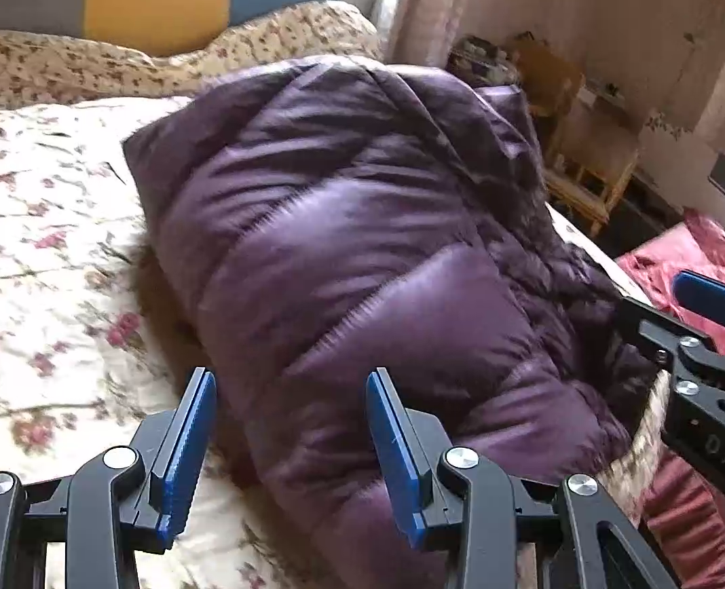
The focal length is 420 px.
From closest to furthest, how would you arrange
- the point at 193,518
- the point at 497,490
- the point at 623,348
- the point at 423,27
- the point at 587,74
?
the point at 497,490
the point at 193,518
the point at 623,348
the point at 423,27
the point at 587,74

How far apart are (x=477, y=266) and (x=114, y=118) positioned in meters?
0.574

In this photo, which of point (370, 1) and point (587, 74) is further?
point (587, 74)

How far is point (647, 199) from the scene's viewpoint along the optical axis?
2.059 m

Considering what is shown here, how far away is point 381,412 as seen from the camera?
105 mm

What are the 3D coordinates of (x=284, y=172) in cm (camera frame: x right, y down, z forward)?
(-3.8, -6.0, 19.7)

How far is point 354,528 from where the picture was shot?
132 mm

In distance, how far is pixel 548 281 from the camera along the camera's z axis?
0.661 feet

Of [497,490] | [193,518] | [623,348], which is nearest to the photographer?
[497,490]

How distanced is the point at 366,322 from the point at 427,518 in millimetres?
93

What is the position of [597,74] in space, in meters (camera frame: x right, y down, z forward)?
(1.644, -1.408, 2.196)

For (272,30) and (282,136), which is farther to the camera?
(272,30)

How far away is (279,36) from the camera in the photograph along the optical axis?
3.149ft

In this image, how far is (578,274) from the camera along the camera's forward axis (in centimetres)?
20.6

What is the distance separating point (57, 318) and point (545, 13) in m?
2.607

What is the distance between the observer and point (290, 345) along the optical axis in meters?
0.160

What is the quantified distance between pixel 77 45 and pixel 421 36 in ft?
3.795

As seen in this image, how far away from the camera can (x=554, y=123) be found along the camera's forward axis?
5.185 ft

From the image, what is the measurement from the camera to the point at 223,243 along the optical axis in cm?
18.5

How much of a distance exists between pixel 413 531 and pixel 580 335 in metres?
0.161

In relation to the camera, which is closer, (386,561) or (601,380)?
(386,561)

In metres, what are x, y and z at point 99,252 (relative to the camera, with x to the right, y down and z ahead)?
(-0.186, -0.029, 0.256)

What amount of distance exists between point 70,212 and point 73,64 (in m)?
0.693
